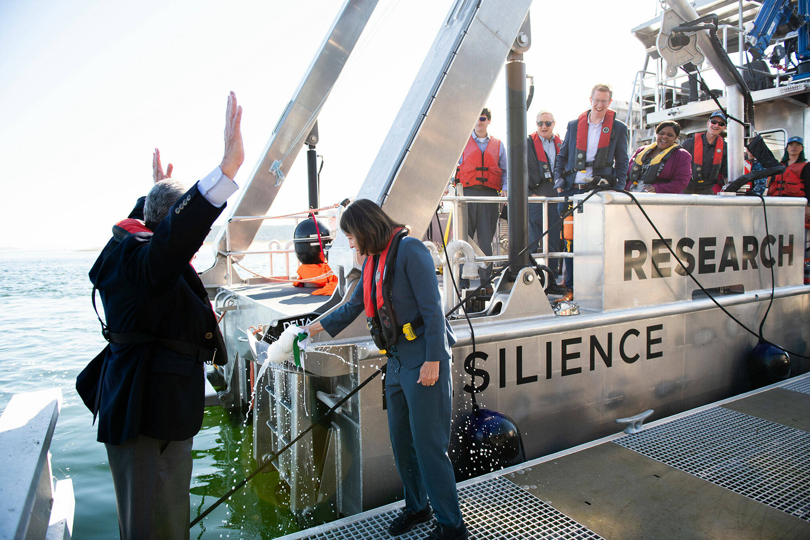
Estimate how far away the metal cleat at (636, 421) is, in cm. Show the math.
Endpoints: (615, 421), (653, 410)
Actual span ≈ 28.8 cm
Span in pixels = √((653 - 615)² + (421 - 410)²) = 40 px
Focal length ≈ 490 px
Depth = focal length × actual span / span in pixels = 490 × 28.8 / 40 = 352.8 cm
